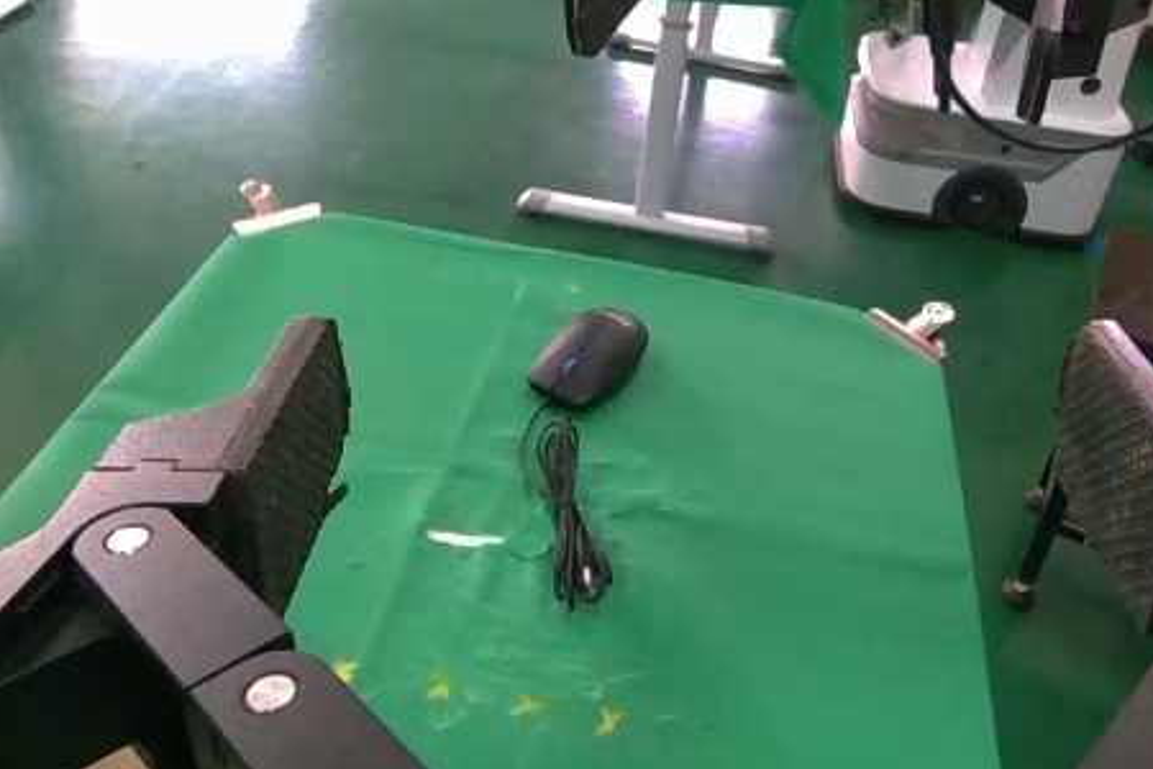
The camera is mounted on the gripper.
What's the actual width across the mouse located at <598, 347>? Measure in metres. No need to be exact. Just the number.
0.06
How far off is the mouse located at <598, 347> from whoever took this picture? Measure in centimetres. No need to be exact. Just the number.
77
